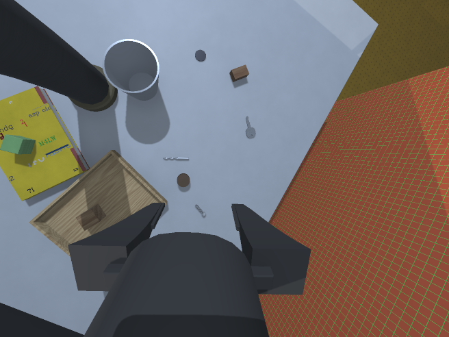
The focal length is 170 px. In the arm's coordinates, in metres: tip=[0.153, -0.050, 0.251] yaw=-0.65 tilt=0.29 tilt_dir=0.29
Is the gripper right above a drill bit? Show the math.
Drill bit: at (176, 158)
Going straight down, the gripper lands at: (187, 172)
Offset right in the image ≈ -0.024 m
Offset up in the image ≈ 0.031 m
Image right, in the arm's axes = (cos(yaw), sin(yaw)) = (cos(-0.65), sin(-0.65)) = (0.796, -0.605)
Image up, in the arm's axes = (-sin(yaw), cos(yaw)) = (0.605, 0.796)
Move = offset right × image right + offset up × image up = -0.024 × (0.796, -0.605) + 0.031 × (0.605, 0.796) = (0.000, 0.039) m
Target = tip + move = (0.153, -0.050) + (0.000, 0.039) = (0.153, -0.011) m
Length of the move = √(0.000² + 0.039²) = 0.039 m
Lined up (within 0.02 m)? 0.039 ≥ 0.02, so no
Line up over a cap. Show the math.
Cap: at (183, 180)
Going straight down, the gripper lands at: (187, 172)
Offset right in the image ≈ -0.010 m
Offset up in the image ≈ -0.016 m
Image right, in the arm's axes = (cos(yaw), sin(yaw)) = (cos(-0.65), sin(-0.65)) = (0.796, -0.605)
Image up, in the arm's axes = (-sin(yaw), cos(yaw)) = (0.605, 0.796)
Move = offset right × image right + offset up × image up = -0.010 × (0.796, -0.605) + (-0.016) × (0.605, 0.796) = (-0.018, -0.007) m
Target = tip + move = (0.153, -0.050) + (-0.018, -0.007) = (0.135, -0.057) m
Length of the move = √((-0.018)² + (-0.007)²) = 0.019 m
Lined up before the move (within 0.02 m)? 0.019 < 0.02, so yes
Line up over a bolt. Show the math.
Bolt: at (200, 210)
Going straight down, the gripper lands at: (187, 172)
Offset right in the image ≈ 0.031 m
Offset up in the image ≈ -0.087 m
Image right, in the arm's axes = (cos(yaw), sin(yaw)) = (cos(-0.65), sin(-0.65)) = (0.796, -0.605)
Image up, in the arm's axes = (-sin(yaw), cos(yaw)) = (0.605, 0.796)
Move = offset right × image right + offset up × image up = 0.031 × (0.796, -0.605) + (-0.087) × (0.605, 0.796) = (-0.028, -0.088) m
Target = tip + move = (0.153, -0.050) + (-0.028, -0.088) = (0.125, -0.138) m
Length of the move = √((-0.028)² + (-0.088)²) = 0.092 m
Lined up before the move (within 0.02 m)? 0.092 ≥ 0.02, so no
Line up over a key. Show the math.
Key: at (250, 129)
Going straight down, the gripper lands at: (187, 172)
Offset right in the image ≈ 0.149 m
Offset up in the image ≈ 0.102 m
Image right, in the arm's axes = (cos(yaw), sin(yaw)) = (cos(-0.65), sin(-0.65)) = (0.796, -0.605)
Image up, in the arm's axes = (-sin(yaw), cos(yaw)) = (0.605, 0.796)
Move = offset right × image right + offset up × image up = 0.149 × (0.796, -0.605) + 0.102 × (0.605, 0.796) = (0.180, -0.009) m
Target = tip + move = (0.153, -0.050) + (0.180, -0.009) = (0.333, -0.059) m
Length of the move = √(0.180² + (-0.009)²) = 0.180 m
Lined up before the move (within 0.02 m)? 0.180 ≥ 0.02, so no
